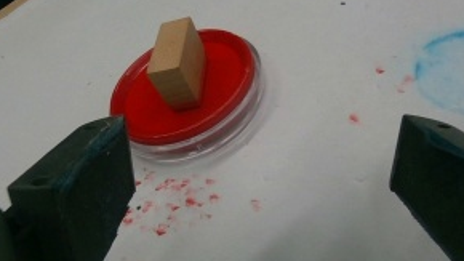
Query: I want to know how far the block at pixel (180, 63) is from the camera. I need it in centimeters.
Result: ~14.1 centimeters
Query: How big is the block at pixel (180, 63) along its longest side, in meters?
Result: ~0.041 meters
